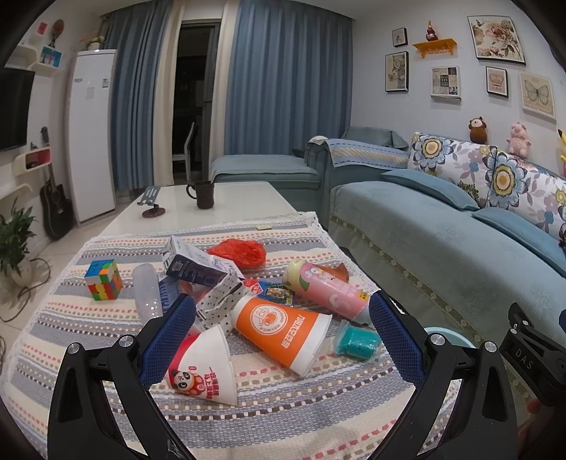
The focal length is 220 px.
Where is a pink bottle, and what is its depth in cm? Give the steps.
Location: (325, 288)
Opposite edges: (323, 307), (337, 277)
Size in the image = √((337 - 323)² + (307 - 277)²) = 33 px
Physical size ≈ 4.8 cm
Depth = focal length × physical size / size in the image = 220 × 4.8 / 33 = 32.0 cm
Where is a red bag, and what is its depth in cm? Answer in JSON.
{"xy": [241, 251], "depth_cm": 40.2}
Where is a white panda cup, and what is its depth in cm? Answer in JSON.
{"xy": [203, 368], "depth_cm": 18.7}
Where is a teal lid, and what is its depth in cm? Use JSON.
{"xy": [357, 341], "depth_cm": 24.4}
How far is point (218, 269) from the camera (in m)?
0.336
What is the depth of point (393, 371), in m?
0.217
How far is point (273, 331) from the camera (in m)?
0.236
